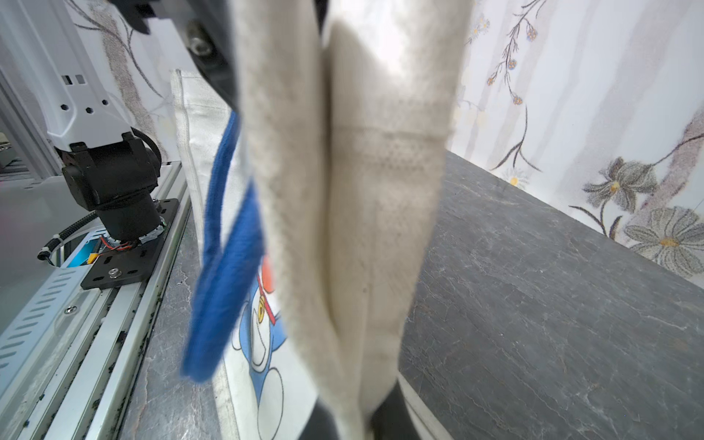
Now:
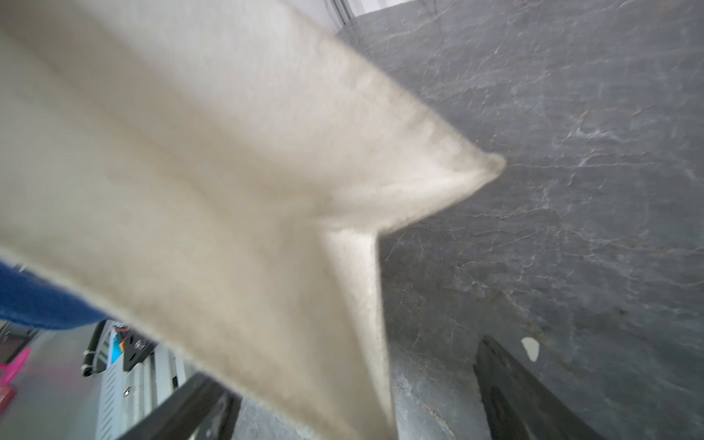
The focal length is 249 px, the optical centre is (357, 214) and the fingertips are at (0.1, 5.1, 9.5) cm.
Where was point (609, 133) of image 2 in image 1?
[610, 420]
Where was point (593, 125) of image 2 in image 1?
[599, 402]
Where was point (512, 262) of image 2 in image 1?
out of view
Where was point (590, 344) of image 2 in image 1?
out of view
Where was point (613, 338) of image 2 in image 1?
out of view
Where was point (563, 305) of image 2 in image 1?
out of view
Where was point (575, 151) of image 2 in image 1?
[578, 413]
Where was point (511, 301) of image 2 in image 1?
out of view
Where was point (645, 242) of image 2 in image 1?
out of view
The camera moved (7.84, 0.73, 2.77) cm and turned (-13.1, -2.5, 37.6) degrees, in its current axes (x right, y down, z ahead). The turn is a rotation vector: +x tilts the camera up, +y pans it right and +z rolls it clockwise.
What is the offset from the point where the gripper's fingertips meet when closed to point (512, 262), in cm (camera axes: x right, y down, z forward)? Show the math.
Match in image 1: out of view, so can't triangulate
Depth by eye ≈ 18.5 cm
Right of the camera ≈ 11.5 cm
Down from the camera ≈ 3.4 cm
From the fingertips = (right, down, depth) − fingertips = (11.5, 3.4, 18.5) − (0.1, 5.1, 9.5) = (11.4, -1.7, 9.0) cm
Between the fingers? no
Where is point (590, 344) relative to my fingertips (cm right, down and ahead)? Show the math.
Match in image 1: out of view, so can't triangulate
Depth by eye ≈ 14.4 cm
Right of the camera ≈ 13.5 cm
Down from the camera ≈ 7.1 cm
From the fingertips = (right, down, depth) − fingertips = (13.5, 7.1, 14.4) − (0.1, 5.1, 9.5) = (13.4, 2.0, 4.9) cm
Between the fingers? no
